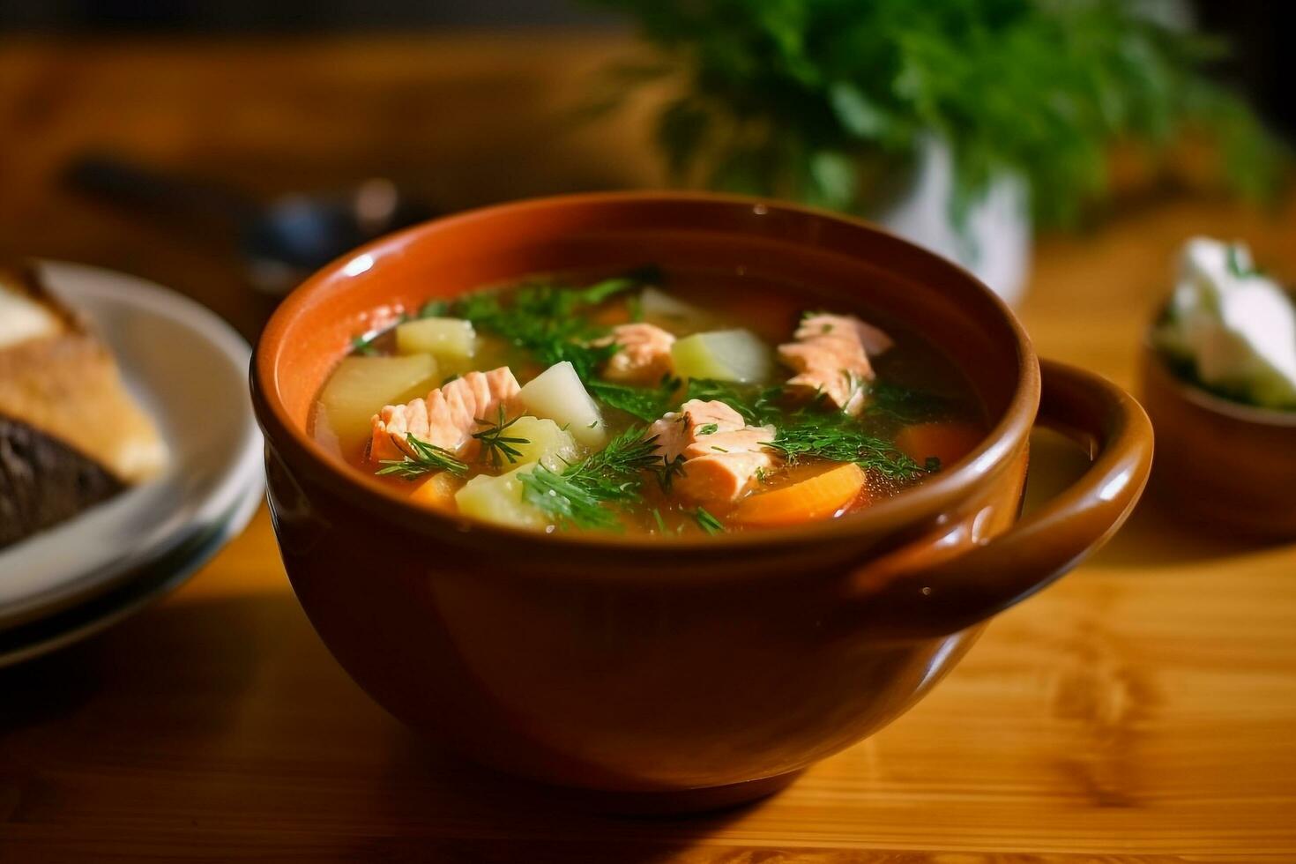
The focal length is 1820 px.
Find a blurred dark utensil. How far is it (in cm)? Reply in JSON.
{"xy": [256, 221], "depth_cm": 63.6}
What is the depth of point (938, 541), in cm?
33.1
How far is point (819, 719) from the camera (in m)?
0.341
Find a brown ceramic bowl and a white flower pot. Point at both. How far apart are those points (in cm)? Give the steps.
Brown ceramic bowl: at (673, 607), depth ≈ 32.1 cm
White flower pot: at (981, 229), depth ≈ 60.2 cm
Gap in the image plane ≈ 14.5 cm
Depth gap = 60.2 - 32.1 = 28.1 cm
Distance = √(gap in the image plane² + depth gap²) = √(14.5² + 28.1²) = 31.6 cm
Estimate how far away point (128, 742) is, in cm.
40.0
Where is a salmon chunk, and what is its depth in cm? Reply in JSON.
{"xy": [444, 414], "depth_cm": 38.2}
